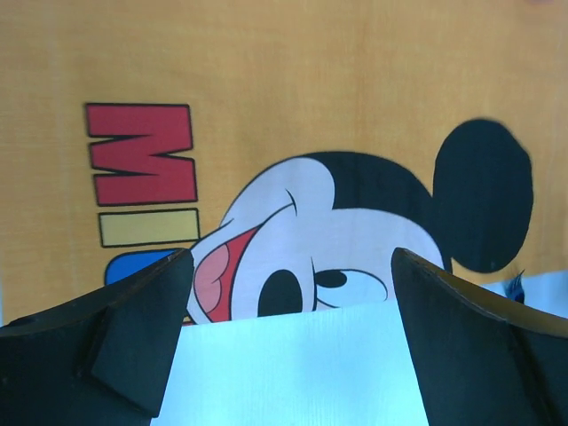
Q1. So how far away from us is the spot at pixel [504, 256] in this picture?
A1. Close to 379 mm.

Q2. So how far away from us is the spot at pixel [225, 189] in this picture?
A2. Close to 283 mm.

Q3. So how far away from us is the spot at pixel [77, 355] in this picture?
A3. Close to 72 mm.

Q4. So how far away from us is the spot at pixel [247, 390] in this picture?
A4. Close to 312 mm.

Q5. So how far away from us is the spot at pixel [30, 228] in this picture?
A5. Close to 246 mm.

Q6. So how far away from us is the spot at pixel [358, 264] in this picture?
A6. Close to 326 mm.

